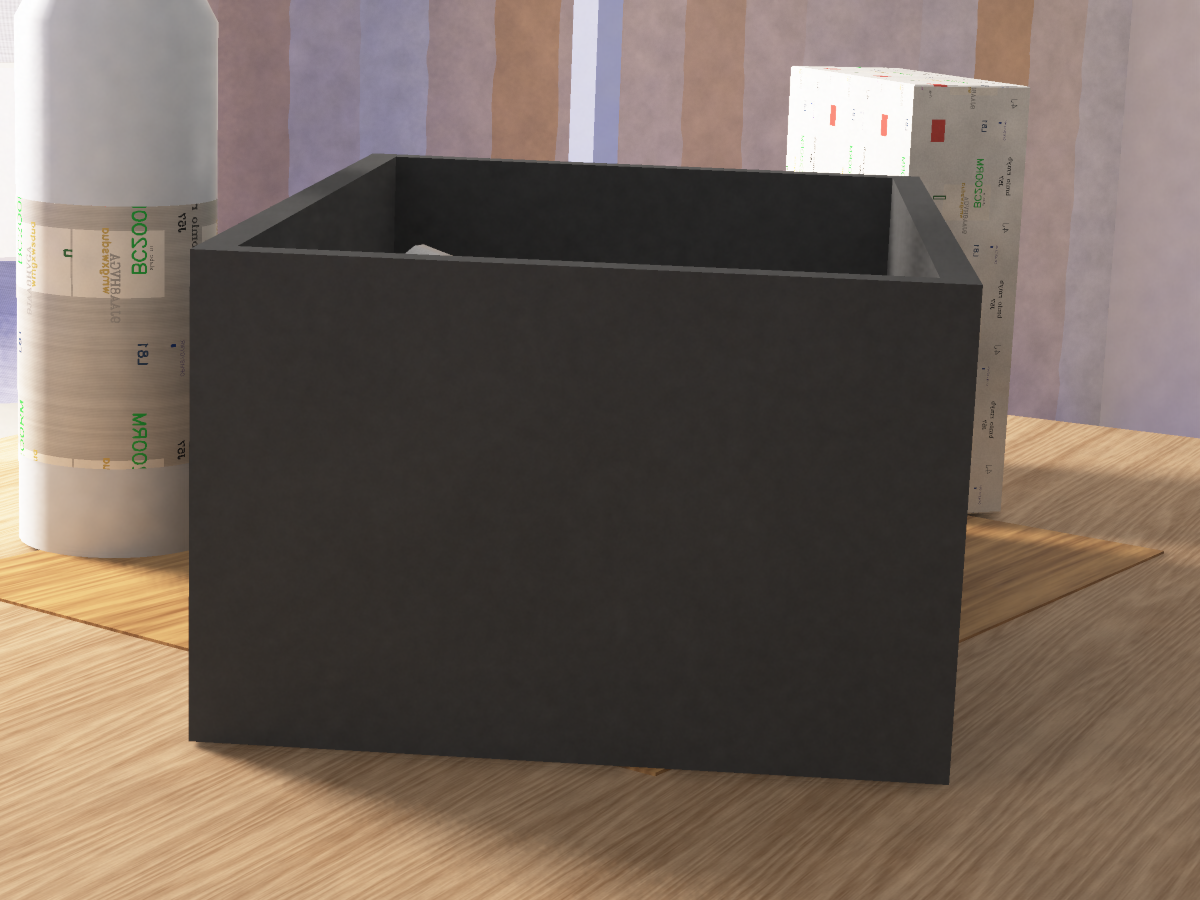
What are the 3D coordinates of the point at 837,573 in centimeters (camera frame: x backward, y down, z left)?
(-83.2, 4.1, -7.9)

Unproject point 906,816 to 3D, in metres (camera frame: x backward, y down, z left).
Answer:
(-0.816, 0.119, -0.100)

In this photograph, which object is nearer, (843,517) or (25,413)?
(843,517)

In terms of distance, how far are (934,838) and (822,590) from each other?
9.1 centimetres

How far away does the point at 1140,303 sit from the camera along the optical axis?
529.5 cm

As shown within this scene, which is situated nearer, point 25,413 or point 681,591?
point 681,591

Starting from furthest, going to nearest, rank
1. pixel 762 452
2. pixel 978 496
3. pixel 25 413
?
pixel 978 496 → pixel 25 413 → pixel 762 452

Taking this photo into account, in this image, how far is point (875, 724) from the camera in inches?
33.14

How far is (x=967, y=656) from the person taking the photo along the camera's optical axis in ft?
3.290

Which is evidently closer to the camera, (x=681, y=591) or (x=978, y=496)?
(x=681, y=591)

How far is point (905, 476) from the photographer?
2.704 feet

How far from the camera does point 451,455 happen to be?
833mm

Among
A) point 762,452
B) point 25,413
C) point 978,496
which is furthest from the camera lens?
point 978,496

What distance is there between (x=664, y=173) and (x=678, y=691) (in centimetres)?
39.4

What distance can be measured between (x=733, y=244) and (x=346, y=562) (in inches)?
15.45

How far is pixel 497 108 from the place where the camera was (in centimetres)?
472.8

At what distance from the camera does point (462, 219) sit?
1.187 m

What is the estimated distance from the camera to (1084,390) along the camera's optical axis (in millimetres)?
5415

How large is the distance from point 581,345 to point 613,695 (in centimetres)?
12.0

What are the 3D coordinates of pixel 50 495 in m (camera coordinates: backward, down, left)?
(-1.102, 0.020, 0.242)

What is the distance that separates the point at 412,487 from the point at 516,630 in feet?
0.196

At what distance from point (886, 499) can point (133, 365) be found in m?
0.398

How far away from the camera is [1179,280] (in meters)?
5.170
